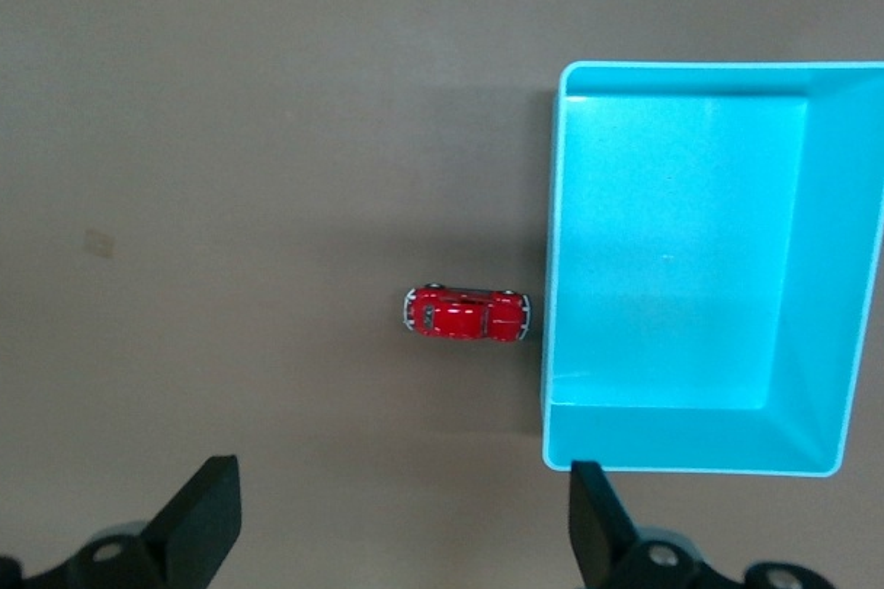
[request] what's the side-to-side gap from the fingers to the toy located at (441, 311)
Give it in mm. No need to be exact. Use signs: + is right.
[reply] 9
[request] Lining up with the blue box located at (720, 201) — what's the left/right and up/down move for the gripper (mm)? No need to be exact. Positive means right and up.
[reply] 260, 81
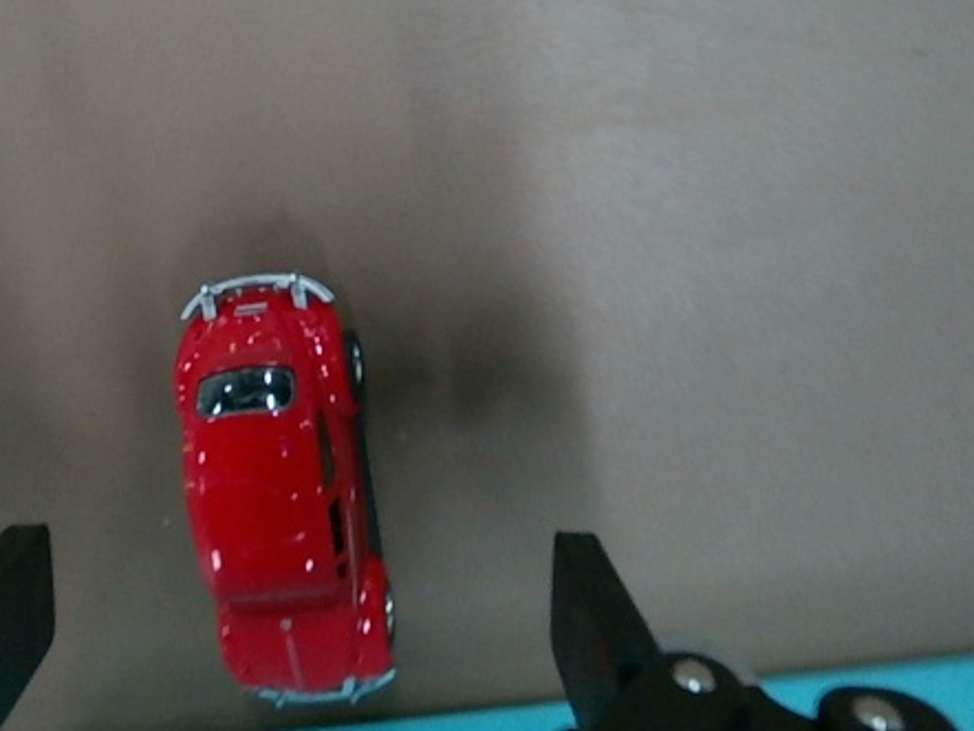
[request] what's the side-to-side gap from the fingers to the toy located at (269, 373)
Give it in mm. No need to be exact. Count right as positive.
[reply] -12
